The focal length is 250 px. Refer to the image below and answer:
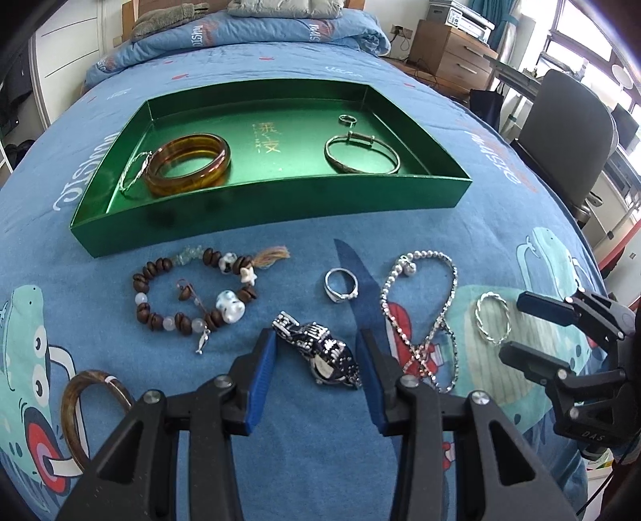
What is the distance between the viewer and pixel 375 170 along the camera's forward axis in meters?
0.198

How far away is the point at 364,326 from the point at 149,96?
0.514 meters

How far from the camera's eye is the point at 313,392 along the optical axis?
0.356 ft

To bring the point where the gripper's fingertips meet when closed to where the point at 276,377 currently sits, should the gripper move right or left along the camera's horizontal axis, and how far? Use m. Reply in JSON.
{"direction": "left", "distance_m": 0.019}

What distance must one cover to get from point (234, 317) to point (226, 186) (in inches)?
2.68

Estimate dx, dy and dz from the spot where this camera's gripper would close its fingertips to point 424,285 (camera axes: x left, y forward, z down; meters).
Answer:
(-0.068, 0.015, -0.025)

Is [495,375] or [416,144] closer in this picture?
[495,375]

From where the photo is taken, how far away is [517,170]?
301mm

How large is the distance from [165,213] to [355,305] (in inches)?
4.70

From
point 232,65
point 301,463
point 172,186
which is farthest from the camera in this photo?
point 232,65

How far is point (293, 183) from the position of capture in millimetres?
131

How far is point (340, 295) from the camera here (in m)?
0.129

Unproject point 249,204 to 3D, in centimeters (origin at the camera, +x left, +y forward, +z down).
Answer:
(3.9, 13.5, -3.8)

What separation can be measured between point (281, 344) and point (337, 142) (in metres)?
0.191

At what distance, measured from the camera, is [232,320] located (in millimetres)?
115

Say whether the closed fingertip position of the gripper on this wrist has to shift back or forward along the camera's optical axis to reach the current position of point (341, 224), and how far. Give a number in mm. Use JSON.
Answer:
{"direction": "forward", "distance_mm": 28}

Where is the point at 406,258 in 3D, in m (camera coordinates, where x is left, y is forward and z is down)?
(-0.057, 0.151, -0.008)

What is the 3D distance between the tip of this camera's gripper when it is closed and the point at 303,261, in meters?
0.041

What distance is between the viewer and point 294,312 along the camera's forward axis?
4.96 inches

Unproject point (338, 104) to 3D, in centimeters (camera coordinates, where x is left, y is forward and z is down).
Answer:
(-2.8, 27.1, -21.8)

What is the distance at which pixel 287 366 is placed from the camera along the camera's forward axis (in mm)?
113

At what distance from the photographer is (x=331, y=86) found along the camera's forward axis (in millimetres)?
258

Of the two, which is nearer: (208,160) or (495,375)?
(495,375)

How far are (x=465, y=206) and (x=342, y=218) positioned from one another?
0.131 m

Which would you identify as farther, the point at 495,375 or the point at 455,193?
the point at 455,193

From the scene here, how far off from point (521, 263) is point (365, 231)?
0.530 feet

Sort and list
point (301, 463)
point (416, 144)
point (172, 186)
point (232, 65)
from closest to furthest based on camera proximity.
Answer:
point (301, 463), point (172, 186), point (416, 144), point (232, 65)
